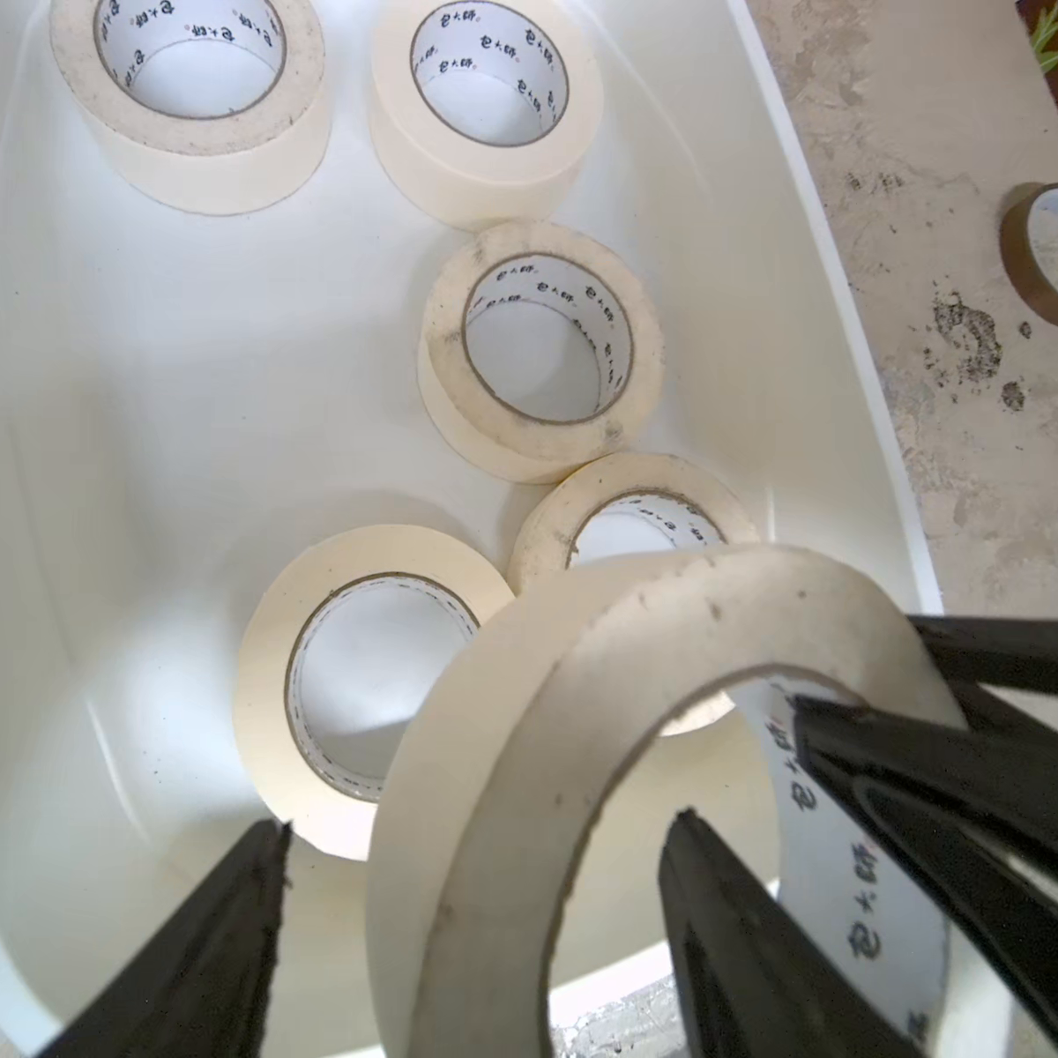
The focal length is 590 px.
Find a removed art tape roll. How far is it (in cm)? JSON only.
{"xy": [536, 262], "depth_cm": 28.3}
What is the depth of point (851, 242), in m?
0.372
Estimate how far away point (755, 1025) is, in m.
0.069
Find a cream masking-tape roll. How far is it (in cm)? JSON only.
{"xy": [196, 78], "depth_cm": 30.0}
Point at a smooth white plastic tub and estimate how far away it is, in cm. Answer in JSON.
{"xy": [149, 406], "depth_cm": 26.4}
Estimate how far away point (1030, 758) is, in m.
0.082
